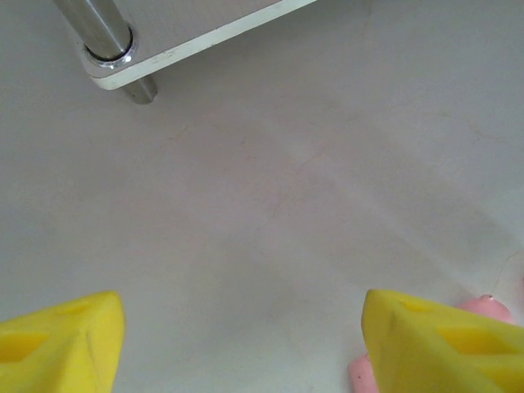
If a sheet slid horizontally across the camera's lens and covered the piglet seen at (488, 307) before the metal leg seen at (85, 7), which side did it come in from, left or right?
right
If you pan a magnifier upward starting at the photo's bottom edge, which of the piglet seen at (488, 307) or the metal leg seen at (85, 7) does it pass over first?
the piglet
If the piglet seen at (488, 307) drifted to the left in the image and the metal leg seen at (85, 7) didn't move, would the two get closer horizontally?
yes
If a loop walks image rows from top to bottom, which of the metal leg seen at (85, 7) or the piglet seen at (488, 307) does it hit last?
the piglet
